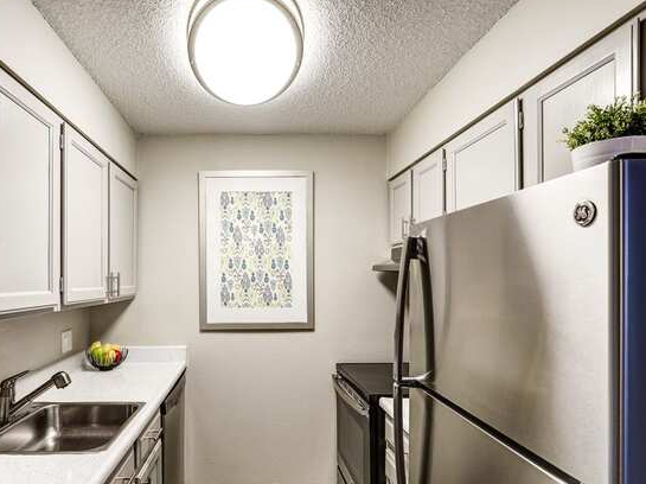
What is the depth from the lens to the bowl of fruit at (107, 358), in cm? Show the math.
Edge pixels: (85, 355), (128, 355)
Real size across the line of sight ≈ 24.5 cm
Size in pixels = 128 - 85 = 43 px
Focal length ≈ 520 px
Depth = focal length × real size / size in pixels = 520 × 24.5 / 43 = 296.3 cm
